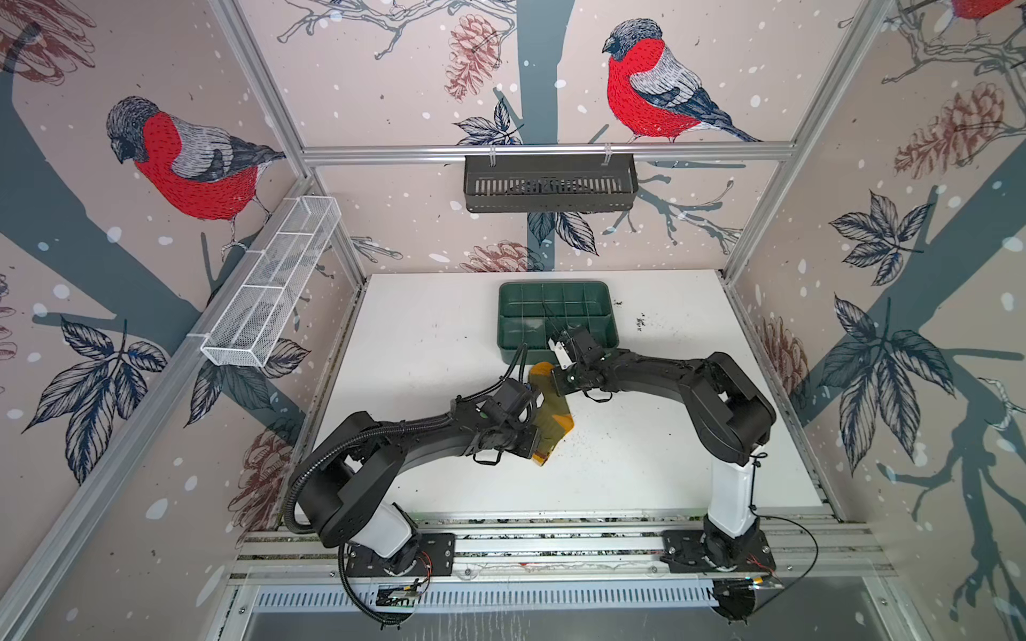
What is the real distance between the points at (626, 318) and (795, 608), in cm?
69.3
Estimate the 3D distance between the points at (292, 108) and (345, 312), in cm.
56.5
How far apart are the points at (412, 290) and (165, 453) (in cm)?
69.1
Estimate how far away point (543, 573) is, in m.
0.727
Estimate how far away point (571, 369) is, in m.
0.860
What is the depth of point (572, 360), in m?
0.807
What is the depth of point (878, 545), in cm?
75.8
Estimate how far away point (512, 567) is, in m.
0.732
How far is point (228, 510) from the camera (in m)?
0.733
